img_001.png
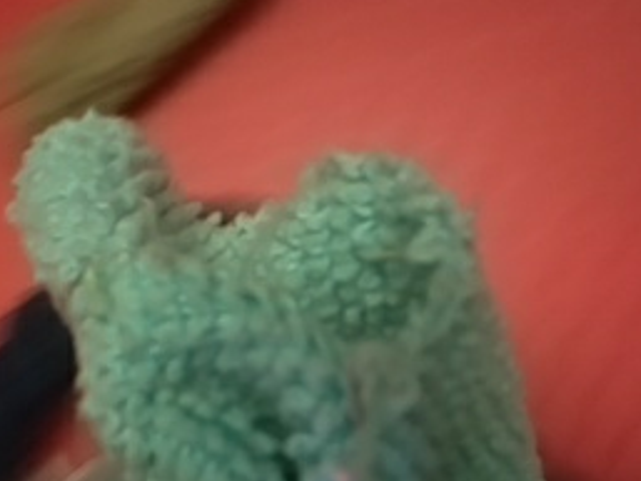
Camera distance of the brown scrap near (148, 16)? Looks like 15.7cm.
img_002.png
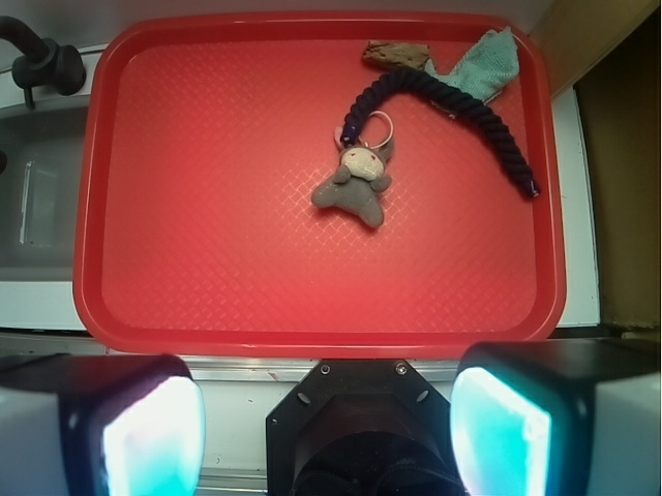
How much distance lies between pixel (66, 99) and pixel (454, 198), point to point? Roughly 37.7cm in a straight line.
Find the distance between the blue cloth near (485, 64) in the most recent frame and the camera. It's roughly 28.7cm from the lens.
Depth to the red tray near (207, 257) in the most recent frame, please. About 29.2cm.
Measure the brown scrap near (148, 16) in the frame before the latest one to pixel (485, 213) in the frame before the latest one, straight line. 7.3cm or so.
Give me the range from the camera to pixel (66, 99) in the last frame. 31.1cm.
